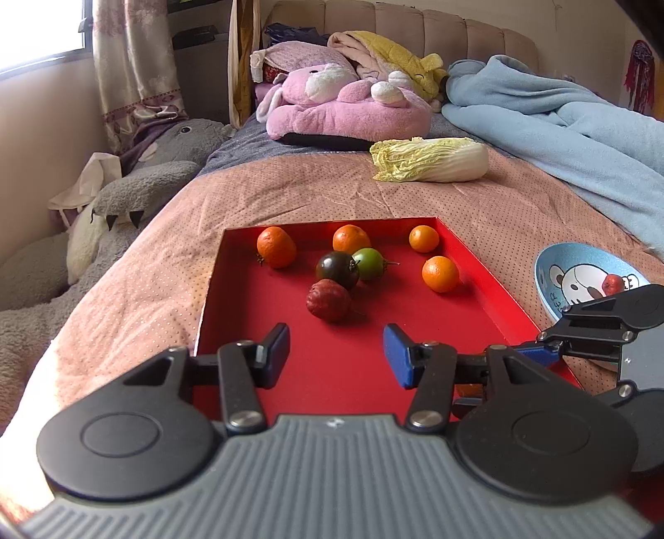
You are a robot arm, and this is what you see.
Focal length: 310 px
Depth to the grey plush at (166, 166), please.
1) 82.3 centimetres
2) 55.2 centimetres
1)
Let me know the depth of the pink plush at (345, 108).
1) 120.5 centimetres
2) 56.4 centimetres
2)
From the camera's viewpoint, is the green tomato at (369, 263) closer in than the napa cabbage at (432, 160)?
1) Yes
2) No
1)
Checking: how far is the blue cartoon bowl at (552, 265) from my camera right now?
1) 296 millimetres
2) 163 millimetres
1)
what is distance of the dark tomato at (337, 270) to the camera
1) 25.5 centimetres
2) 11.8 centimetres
1)
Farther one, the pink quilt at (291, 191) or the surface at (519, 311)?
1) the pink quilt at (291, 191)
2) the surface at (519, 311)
1)
